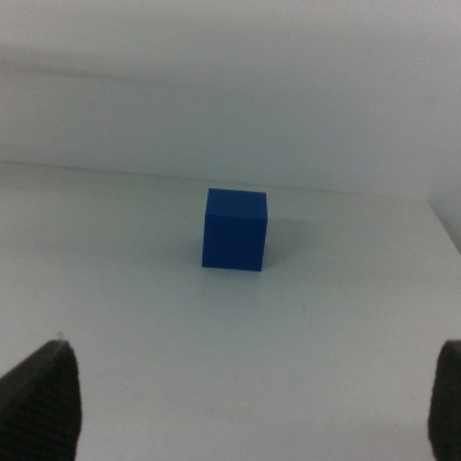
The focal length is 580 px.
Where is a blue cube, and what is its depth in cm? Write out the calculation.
Pixel: (234, 229)
Edge pixels: (232, 269), (238, 191)
Apparent size = sqrt((238 - 232)^2 + (269 - 191)^2) = 78 px
True size ≈ 6.7 cm
Distance from the camera = focal length * true size / apparent size = 580 * 6.7 / 78 = 49.8 cm
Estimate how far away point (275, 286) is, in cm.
47.5
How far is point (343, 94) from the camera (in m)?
0.597
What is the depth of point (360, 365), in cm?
39.6
